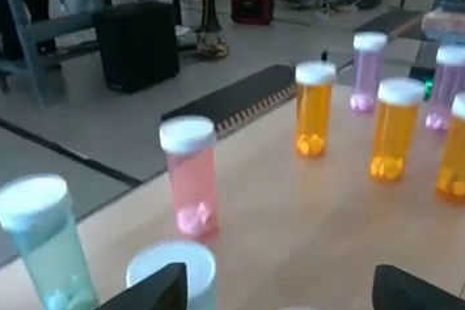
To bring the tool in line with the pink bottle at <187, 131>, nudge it left.
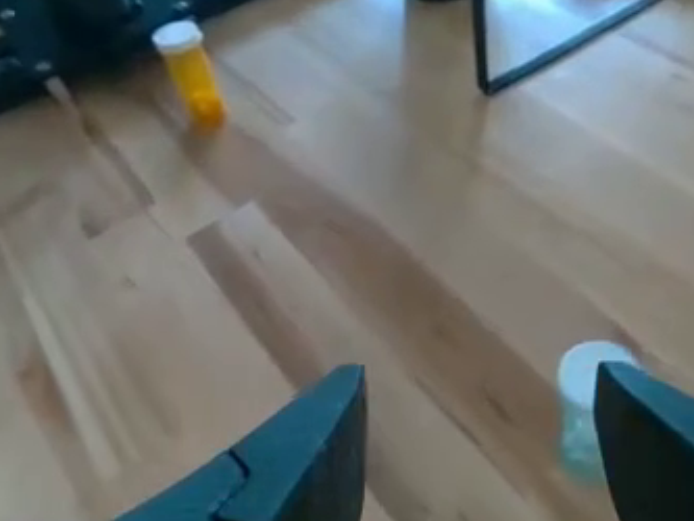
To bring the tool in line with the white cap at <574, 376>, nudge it right.
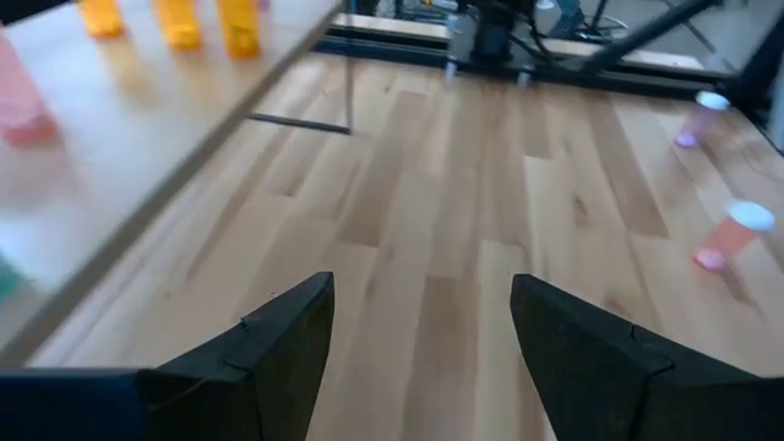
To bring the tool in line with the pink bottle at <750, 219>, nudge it right.
